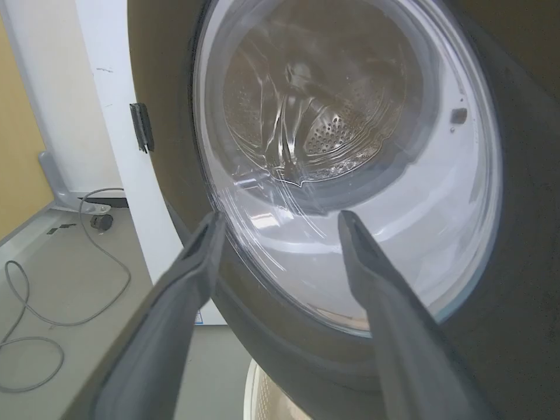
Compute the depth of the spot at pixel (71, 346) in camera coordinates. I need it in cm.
Looks like 62.4 cm.
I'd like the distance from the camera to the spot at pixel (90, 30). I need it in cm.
Maybe 33.4 cm.
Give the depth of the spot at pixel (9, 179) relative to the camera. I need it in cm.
Roughly 81.4 cm from the viewpoint.
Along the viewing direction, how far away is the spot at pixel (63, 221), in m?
Roughly 1.018 m.
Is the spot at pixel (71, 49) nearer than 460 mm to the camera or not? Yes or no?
No.
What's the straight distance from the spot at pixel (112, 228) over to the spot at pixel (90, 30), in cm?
About 79.1 cm, straight-line.
